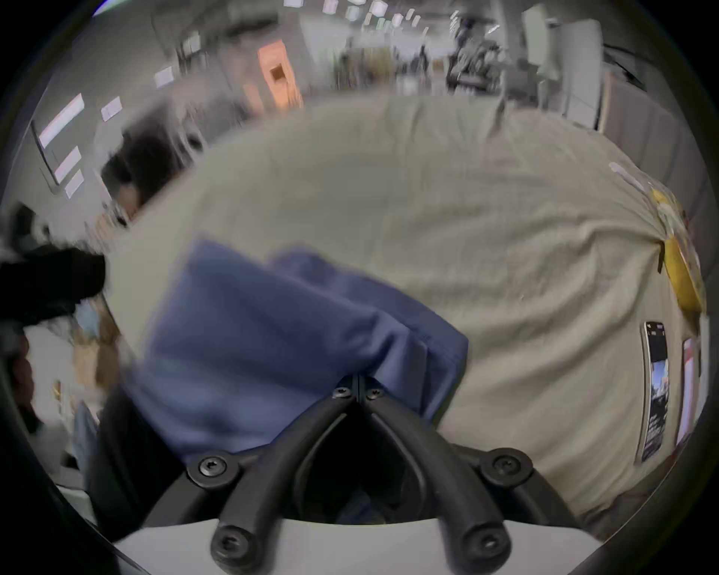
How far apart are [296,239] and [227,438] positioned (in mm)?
184

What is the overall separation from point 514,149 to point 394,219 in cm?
28.6

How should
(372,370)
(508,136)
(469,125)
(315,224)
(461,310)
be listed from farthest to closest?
(469,125) → (508,136) → (315,224) → (461,310) → (372,370)

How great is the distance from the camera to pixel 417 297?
0.483 feet

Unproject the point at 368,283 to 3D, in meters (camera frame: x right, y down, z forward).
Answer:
(0.006, -0.003, 0.151)

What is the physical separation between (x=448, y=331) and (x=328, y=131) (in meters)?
0.484

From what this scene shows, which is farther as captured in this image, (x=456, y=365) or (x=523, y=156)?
(x=523, y=156)

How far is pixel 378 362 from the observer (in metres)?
0.114

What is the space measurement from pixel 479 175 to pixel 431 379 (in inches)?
9.59

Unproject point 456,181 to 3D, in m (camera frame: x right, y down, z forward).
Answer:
(0.113, -0.124, 0.212)

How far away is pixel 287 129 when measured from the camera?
19.92 inches

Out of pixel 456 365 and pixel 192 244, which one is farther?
pixel 192 244

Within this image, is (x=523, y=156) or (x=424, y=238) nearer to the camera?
(x=424, y=238)

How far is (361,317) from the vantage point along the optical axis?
4.86 inches

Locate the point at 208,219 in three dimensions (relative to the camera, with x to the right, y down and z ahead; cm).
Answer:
(-24.9, -11.3, 28.2)

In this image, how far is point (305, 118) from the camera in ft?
1.811

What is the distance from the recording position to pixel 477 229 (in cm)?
17.0

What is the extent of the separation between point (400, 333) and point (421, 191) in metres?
0.167

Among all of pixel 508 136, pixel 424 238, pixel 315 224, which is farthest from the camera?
pixel 508 136

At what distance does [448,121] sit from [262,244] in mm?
442

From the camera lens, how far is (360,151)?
294 millimetres

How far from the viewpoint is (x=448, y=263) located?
15.7cm

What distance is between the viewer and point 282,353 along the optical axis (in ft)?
0.391
